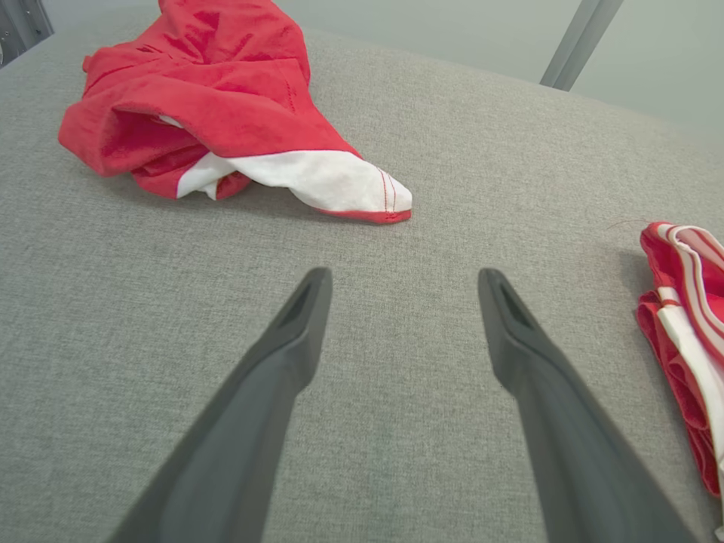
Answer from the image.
> Say the depth of the red shorts at (228, 99). In centimeters, please.
~19 cm
> Estimate the real-world distance between pixel (676, 464) and the red shorts at (228, 99). In centimeters, please.
~31 cm
> I'd like the distance from the camera to pixel (676, 464). In centimeters, please.
~18 cm
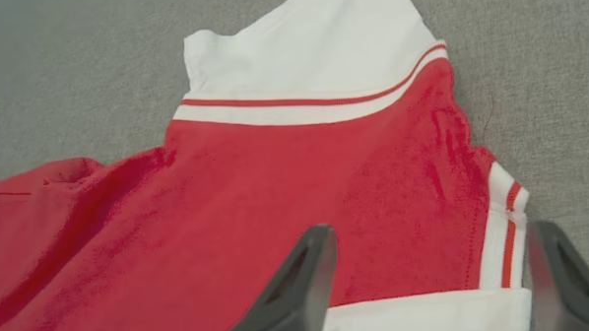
> Say the depth of the garment at (228, 221). In centimeters, please.
~25 cm
> Estimate the real-world distance between pixel (485, 109) and the garment at (228, 221). In centimeters, please.
~14 cm
> I'd like the distance from the camera to pixel (447, 316). In centimeters, please.
~18 cm
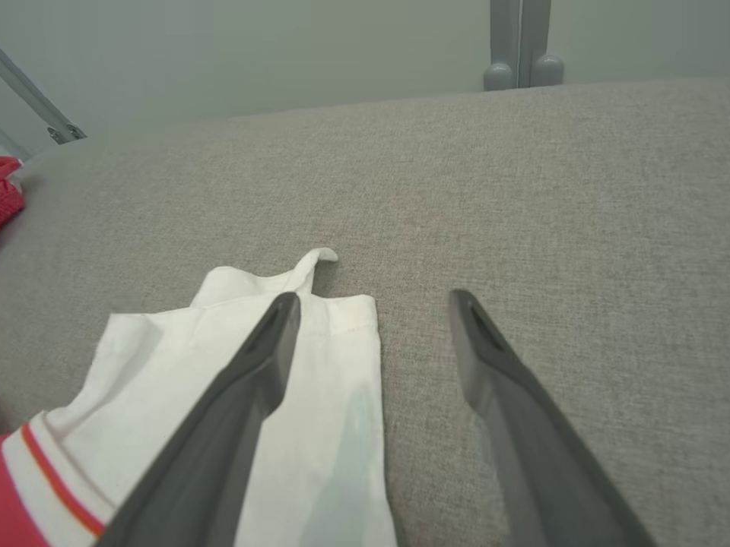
> Say the depth of pixel (377, 39). In centimeters, please.
~54 cm
> Estimate the real-world distance between the white sleeve at (176, 365) and pixel (515, 238). In centimeters, please.
~17 cm
> I'd like the distance from the camera to the white sleeve at (176, 365). In centimeters, please.
~15 cm
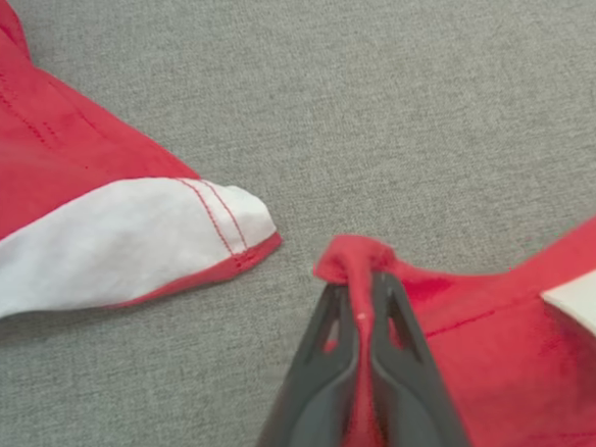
> Say the depth of pixel (166, 219). In centimeters, please.
~16 cm
> Estimate the real-world distance between pixel (120, 381) and pixel (19, 294). In centimeters, please.
~4 cm
> I'd like the distance from the camera to pixel (153, 373). In centimeters, please.
~16 cm
